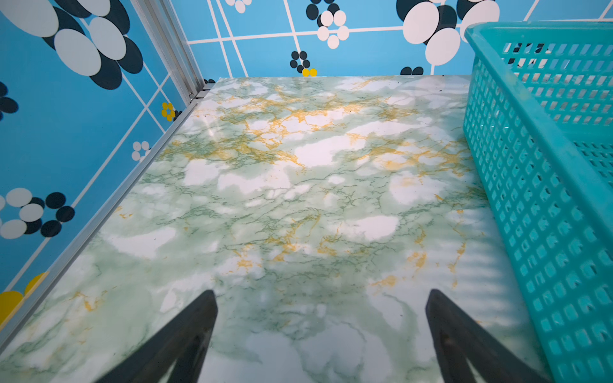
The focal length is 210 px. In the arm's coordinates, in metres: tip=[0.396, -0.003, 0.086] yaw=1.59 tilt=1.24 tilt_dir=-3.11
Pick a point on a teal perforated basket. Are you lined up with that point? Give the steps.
Teal perforated basket: pixel (539, 118)
Where the gripper would land if lowered vertically: (319, 337)
Offset right in the image ≈ 0.126 m
Offset up in the image ≈ 0.077 m
Image right, in the arm's axes = (cos(yaw), sin(yaw)) = (cos(1.59), sin(1.59)) = (-0.019, 1.000)
Image up, in the arm's axes = (-sin(yaw), cos(yaw)) = (-1.000, -0.019)
Move = offset right × image right + offset up × image up = 0.126 × (-0.019, 1.000) + 0.077 × (-1.000, -0.019) = (-0.079, 0.125) m
Goal = tip + move = (0.396, -0.003) + (-0.079, 0.125) = (0.317, 0.122) m
Distance to move = √((-0.079)² + 0.125²) = 0.148 m
Lined up (within 0.02 m)? 0.148 ≥ 0.02, so no
